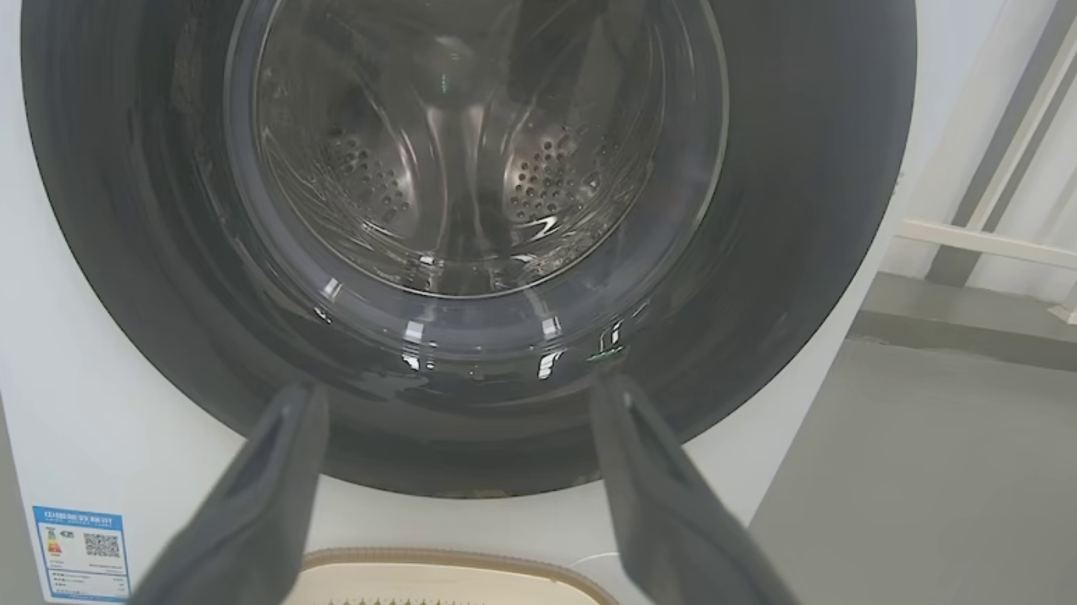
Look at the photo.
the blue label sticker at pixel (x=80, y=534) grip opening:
69 millimetres
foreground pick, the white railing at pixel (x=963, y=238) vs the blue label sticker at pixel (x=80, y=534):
The blue label sticker
